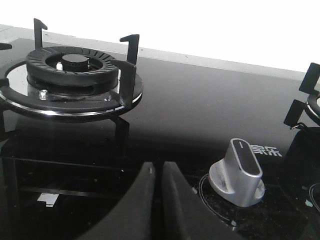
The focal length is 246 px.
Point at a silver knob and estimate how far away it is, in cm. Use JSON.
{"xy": [239, 172], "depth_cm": 16.6}
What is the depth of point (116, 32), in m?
0.565
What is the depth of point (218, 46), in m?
0.582
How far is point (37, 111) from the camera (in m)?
0.255
